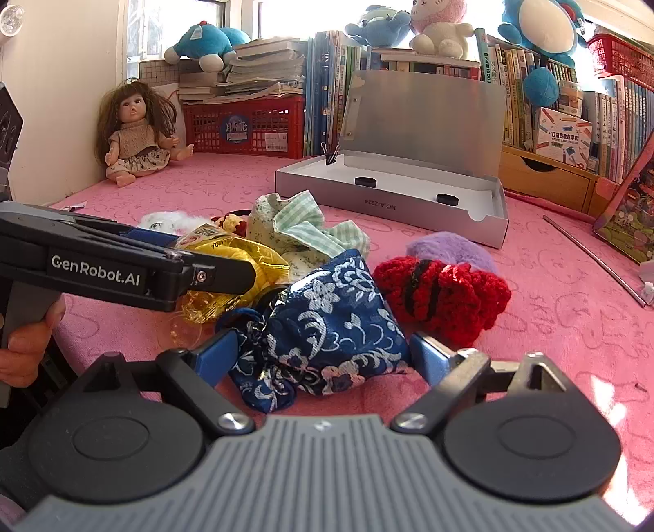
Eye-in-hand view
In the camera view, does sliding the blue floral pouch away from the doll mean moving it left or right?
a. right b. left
a
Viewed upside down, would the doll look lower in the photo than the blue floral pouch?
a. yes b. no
a
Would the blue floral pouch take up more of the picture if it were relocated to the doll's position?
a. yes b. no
b
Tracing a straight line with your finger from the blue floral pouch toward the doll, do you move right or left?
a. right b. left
b
